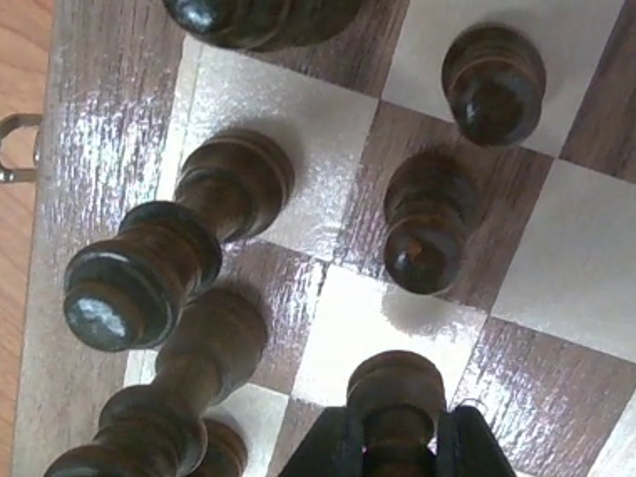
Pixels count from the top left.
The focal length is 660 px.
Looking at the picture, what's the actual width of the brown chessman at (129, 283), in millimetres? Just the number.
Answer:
13
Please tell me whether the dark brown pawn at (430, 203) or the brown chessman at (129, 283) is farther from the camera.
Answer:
dark brown pawn
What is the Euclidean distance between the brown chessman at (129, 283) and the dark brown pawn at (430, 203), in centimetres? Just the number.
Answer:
4.1
